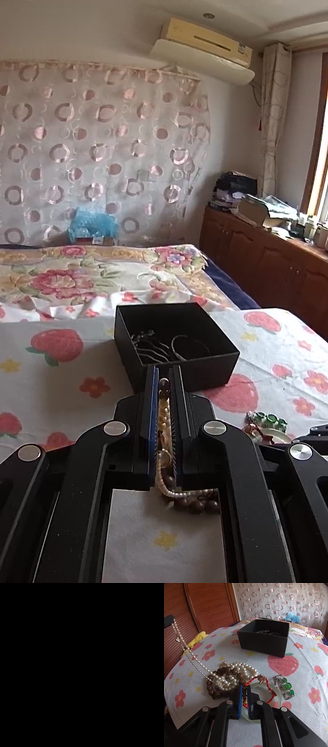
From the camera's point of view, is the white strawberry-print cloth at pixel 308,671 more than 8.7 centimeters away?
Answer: yes
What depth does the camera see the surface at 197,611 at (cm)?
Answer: approximately 60.4 centimeters
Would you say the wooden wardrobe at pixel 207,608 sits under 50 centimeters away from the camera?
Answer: no
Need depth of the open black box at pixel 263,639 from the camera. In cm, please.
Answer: approximately 17.0 centimeters
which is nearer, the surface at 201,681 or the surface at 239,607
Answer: the surface at 201,681
